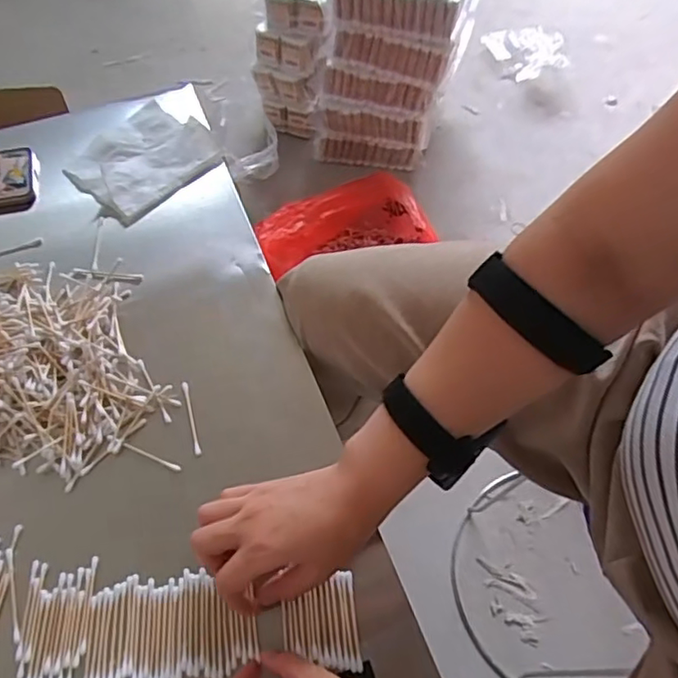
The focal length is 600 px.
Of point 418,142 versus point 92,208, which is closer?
point 92,208

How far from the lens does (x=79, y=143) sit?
0.67 meters

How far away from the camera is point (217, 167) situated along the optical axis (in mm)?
663

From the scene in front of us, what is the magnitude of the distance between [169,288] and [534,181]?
3.053ft

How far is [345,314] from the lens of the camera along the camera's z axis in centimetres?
52.7

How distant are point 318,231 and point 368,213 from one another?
0.13 metres

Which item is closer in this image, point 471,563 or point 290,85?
point 471,563

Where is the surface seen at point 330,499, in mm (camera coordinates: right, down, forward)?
(-8, 111, 410)

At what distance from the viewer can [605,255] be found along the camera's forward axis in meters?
0.33

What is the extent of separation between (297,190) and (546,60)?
63.0 centimetres

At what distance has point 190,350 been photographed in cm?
56.4

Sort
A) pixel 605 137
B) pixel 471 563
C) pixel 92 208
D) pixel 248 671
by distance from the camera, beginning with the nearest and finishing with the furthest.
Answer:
pixel 248 671
pixel 92 208
pixel 471 563
pixel 605 137

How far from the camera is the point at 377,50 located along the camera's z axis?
1.05m

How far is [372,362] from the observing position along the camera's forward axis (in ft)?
1.74

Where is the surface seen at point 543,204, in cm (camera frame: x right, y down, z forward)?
(39.9, -26.6, 126.4)

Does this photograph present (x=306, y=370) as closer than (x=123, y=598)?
No

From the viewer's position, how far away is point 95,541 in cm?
45.7

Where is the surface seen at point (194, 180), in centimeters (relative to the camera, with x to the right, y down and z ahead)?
(-16.2, -17.3, 65.2)

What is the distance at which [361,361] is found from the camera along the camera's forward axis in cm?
53.1

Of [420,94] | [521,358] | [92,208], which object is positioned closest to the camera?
[521,358]

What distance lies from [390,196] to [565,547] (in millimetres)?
649

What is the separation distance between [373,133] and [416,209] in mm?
221

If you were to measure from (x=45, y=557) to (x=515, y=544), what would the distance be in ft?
2.36
